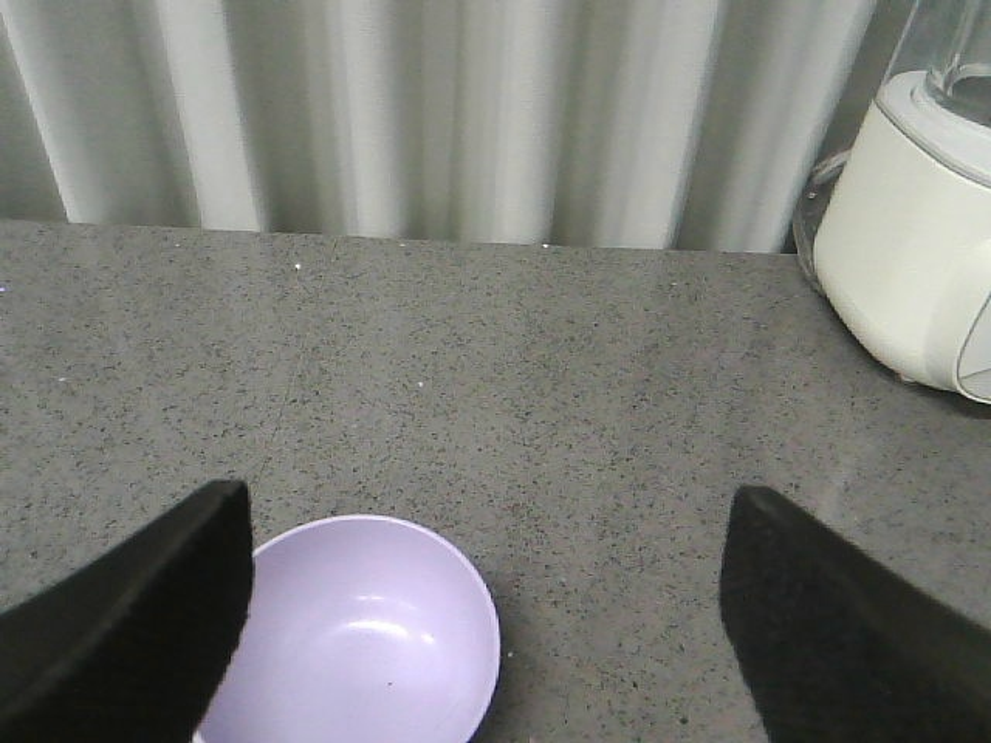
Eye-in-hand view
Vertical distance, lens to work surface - 373 millimeters
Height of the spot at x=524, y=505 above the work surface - 0 millimeters
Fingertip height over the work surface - 273 millimeters
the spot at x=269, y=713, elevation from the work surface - 24 millimeters
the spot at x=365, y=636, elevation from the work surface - 16 millimeters
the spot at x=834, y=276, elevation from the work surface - 44 millimeters
